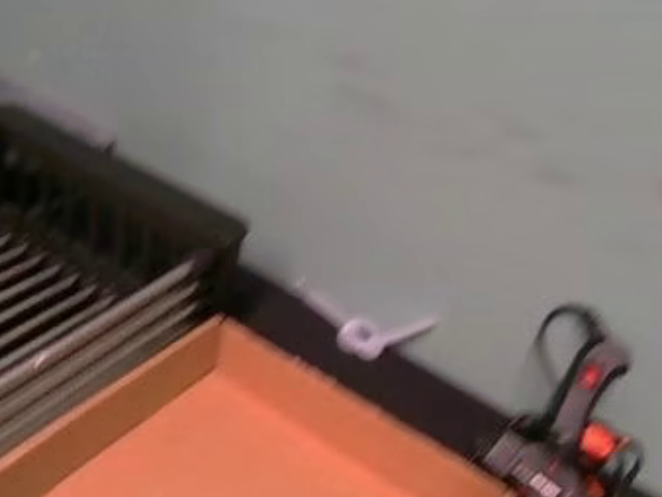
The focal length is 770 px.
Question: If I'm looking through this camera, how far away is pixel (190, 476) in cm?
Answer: About 40.7 centimetres.

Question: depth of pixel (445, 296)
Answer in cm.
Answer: About 49.5 centimetres.

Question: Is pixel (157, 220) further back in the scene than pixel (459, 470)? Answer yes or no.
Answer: Yes.

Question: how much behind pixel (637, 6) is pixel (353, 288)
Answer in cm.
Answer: About 15.9 centimetres.

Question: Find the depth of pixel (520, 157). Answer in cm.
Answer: About 43.6 centimetres.

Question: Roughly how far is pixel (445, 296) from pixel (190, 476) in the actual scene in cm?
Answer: About 19.6 centimetres.

